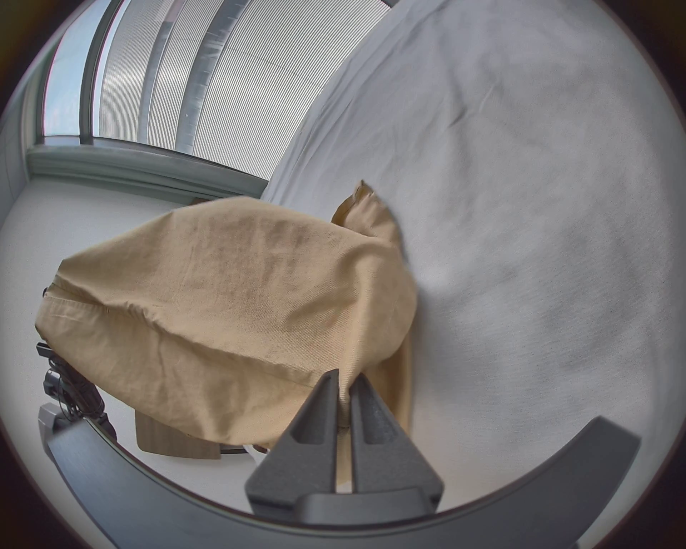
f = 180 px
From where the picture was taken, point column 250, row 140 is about 93 cm away.
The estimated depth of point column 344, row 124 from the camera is 30 cm.
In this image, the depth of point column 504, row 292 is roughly 8 cm.
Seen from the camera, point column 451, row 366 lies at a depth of 10 cm.
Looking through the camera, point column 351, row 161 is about 24 cm away.
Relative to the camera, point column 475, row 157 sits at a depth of 10 cm.
